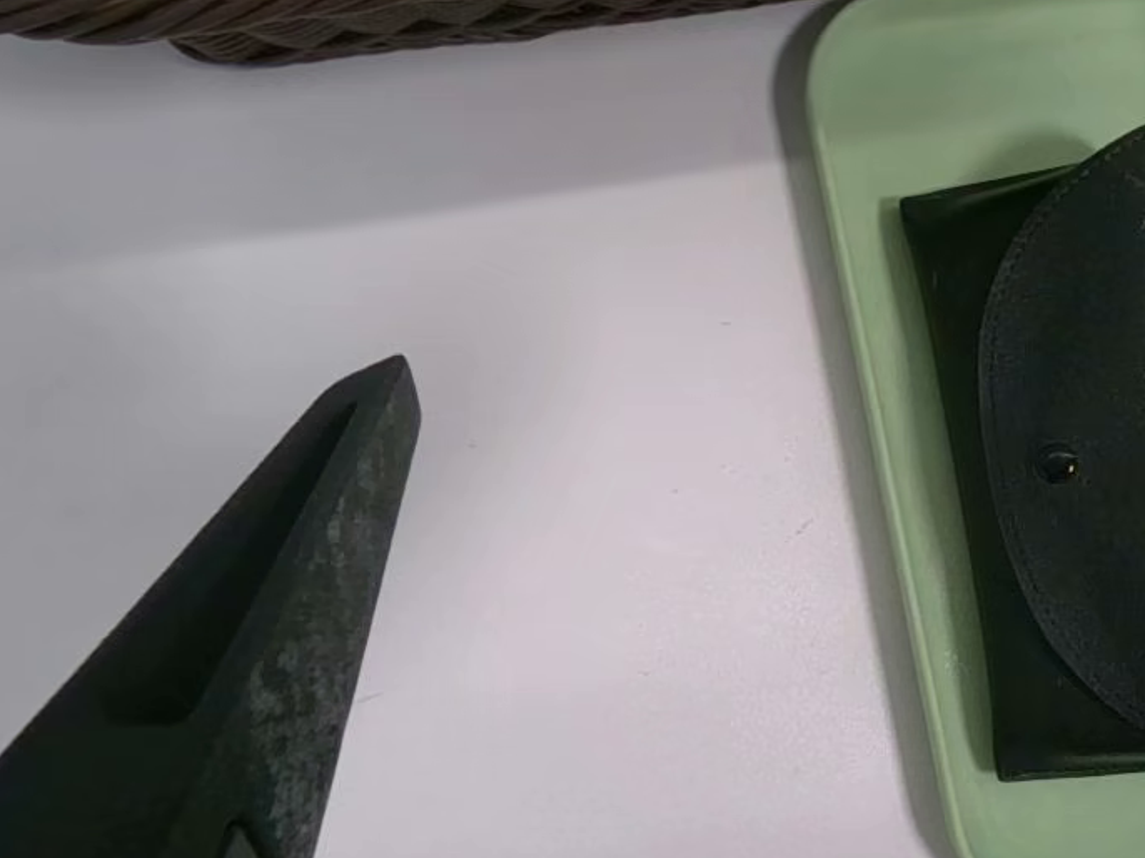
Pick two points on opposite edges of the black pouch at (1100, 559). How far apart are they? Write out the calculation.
Real span ≈ 16.1 cm
Edge pixels: (1022, 177), (1144, 769)
Apparent span = sqrt((1144 - 1022)^2 + (769 - 177)^2) = 604 px
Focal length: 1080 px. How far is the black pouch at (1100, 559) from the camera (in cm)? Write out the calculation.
Distance = focal length * real span / apparent span = 1080 * 16.1 / 604 = 28.8 cm
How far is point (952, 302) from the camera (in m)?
0.294
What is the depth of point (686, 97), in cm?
31.6
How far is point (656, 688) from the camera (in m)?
0.289
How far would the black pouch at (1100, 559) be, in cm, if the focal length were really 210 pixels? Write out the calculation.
Distance = focal length * real span / apparent span = 210 * 16.1 / 604 = 5.6 cm
